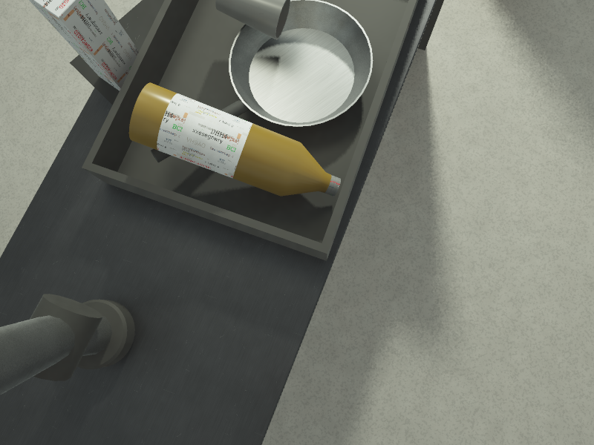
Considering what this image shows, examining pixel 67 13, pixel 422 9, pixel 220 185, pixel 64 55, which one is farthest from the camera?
pixel 64 55

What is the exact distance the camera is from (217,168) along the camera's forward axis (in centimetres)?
61.1

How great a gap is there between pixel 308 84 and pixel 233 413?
1.803ft

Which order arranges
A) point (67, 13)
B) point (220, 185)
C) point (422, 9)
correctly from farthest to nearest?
1. point (422, 9)
2. point (220, 185)
3. point (67, 13)

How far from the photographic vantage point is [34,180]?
67.75 inches

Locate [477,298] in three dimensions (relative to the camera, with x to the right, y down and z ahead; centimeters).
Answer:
(65.0, 27.5, 151.3)

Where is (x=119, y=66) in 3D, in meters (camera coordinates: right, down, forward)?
(-0.294, -0.258, 0.693)

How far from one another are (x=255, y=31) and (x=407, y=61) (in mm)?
272

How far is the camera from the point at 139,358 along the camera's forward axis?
650mm

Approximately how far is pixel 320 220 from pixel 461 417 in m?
1.132

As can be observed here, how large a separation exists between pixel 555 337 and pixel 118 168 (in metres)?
1.507

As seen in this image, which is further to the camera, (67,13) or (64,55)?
(64,55)

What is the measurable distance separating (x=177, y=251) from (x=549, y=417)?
1.413 m

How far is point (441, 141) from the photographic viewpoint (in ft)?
5.431

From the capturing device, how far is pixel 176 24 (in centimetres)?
74.4

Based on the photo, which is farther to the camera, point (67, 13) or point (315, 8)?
point (315, 8)

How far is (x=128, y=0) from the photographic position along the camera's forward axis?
1.894 m

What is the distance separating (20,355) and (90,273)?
1.050 feet

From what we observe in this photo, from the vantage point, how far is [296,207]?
68.7cm

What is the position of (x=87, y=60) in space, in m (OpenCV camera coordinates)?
(-0.350, -0.271, 0.699)

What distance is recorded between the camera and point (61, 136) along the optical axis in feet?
5.770

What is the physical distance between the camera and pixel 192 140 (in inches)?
22.95
